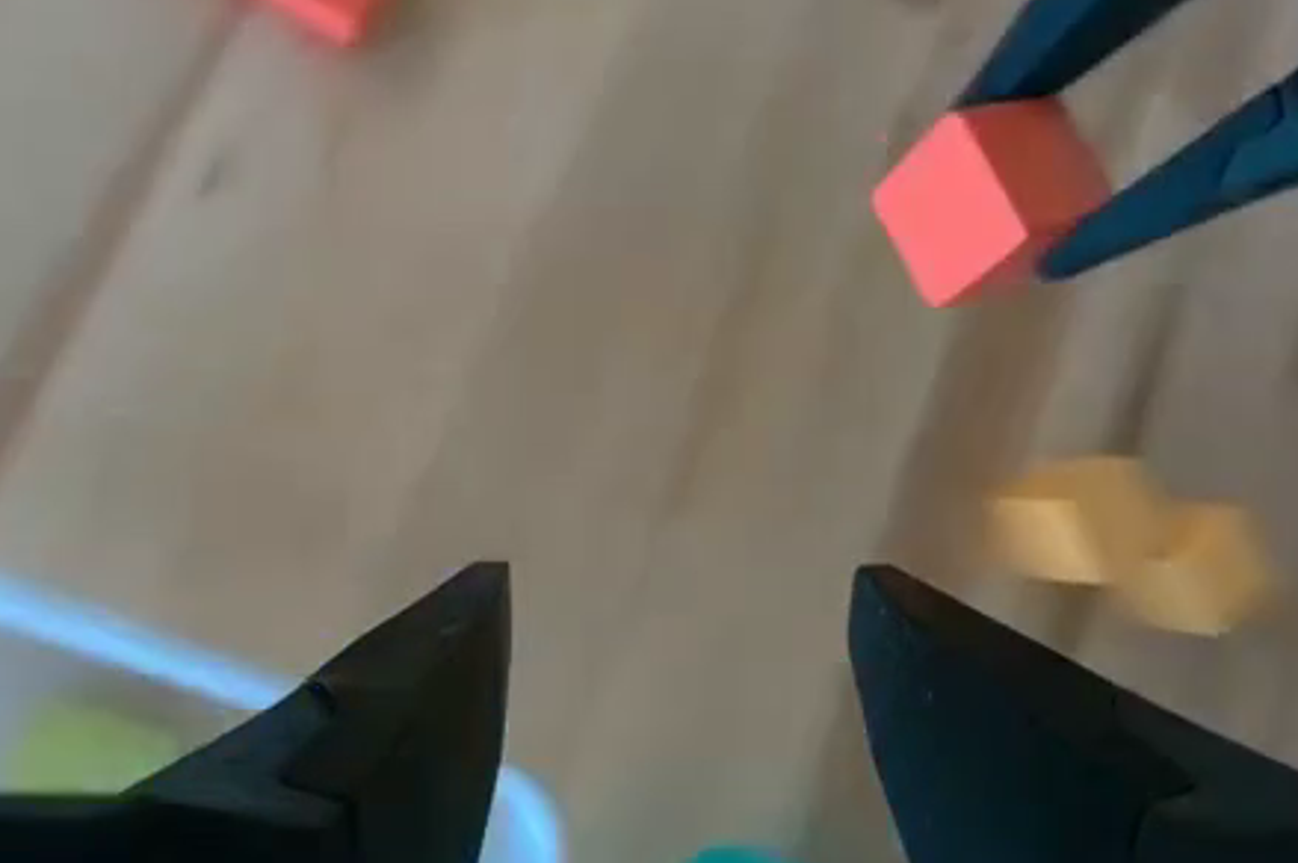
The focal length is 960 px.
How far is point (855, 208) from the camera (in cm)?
29.9
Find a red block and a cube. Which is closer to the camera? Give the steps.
Red block: at (1000, 181), depth ≈ 18.5 cm
Cube: at (1080, 515), depth ≈ 28.6 cm
Depths: 18.5 < 28.6
Closer: red block
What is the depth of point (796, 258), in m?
0.291
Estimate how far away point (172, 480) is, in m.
0.231
